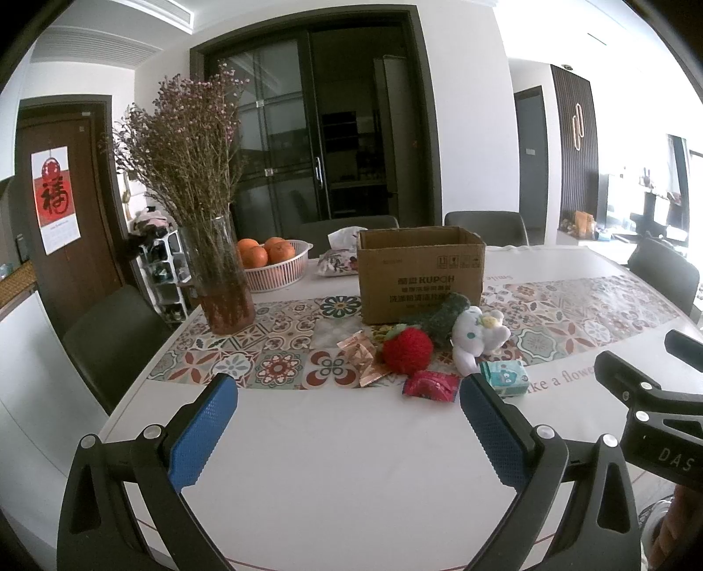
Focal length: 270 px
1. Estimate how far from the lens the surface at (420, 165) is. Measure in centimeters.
roughly 166.8 cm
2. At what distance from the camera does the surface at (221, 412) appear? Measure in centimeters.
roughly 9.0 cm
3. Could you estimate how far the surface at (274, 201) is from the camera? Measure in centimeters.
roughly 172.1 cm
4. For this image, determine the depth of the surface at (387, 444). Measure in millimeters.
roughly 291 mm
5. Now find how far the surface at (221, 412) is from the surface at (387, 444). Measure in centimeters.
roughly 25.8 cm
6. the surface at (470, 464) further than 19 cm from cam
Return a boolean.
true
